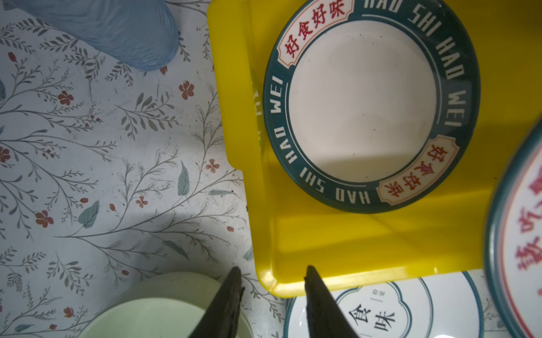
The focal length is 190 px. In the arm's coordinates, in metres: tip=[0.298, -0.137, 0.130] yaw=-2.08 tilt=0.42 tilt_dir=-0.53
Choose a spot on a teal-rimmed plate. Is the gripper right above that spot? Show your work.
Teal-rimmed plate: pixel (371, 85)
Going straight down, the gripper lands at: (269, 256)
Error right in the picture ~ 0.105 m
Error up in the picture ~ 0.125 m
Picture right, in the arm's axes = (cos(yaw), sin(yaw)) = (cos(-2.08), sin(-2.08)) = (-0.487, -0.873)
Picture up, in the arm's axes = (-sin(yaw), cos(yaw)) = (0.873, -0.487)
Move = error right * picture right + error up * picture up = 0.105 * (-0.487, -0.873) + 0.125 * (0.873, -0.487) = (0.058, -0.153) m
Goal = tip + move = (0.298, -0.137) + (0.058, -0.153) = (0.356, -0.290) m
Length of the move = sqrt(0.058**2 + (-0.153)**2) = 0.164 m
Lined up (within 0.02 m)? 0.164 >= 0.02, so no
